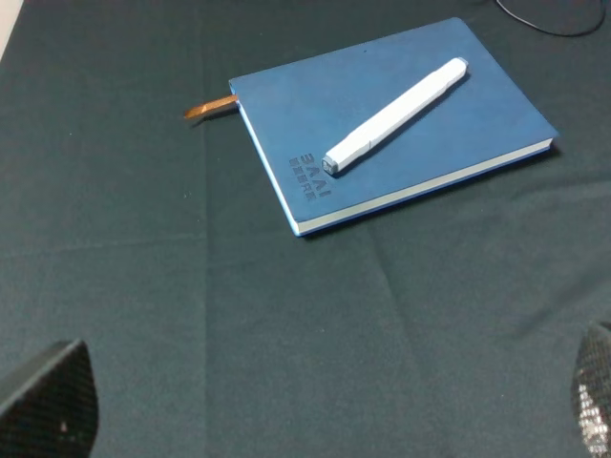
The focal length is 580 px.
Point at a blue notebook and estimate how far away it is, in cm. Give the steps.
Position in the image: (302, 105)
Edge pixels: (262, 159), (507, 75)
Size in pixels = sqrt((507 - 262)^2 + (159 - 75)^2) = 259 px
Physical size: about 20.8 cm
Distance = focal length * physical size / size in pixels = 580 * 20.8 / 259 = 46.6 cm
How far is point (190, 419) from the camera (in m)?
0.331
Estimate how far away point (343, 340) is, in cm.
35.7
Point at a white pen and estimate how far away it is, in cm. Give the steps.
Position in the image: (412, 100)
Edge pixels: (387, 105), (402, 124)
Size in pixels = sqrt((402 - 387)^2 + (124 - 105)^2) = 24 px
Physical size: about 1.8 cm
Distance = focal length * physical size / size in pixels = 580 * 1.8 / 24 = 43.5 cm
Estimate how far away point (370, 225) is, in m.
0.405
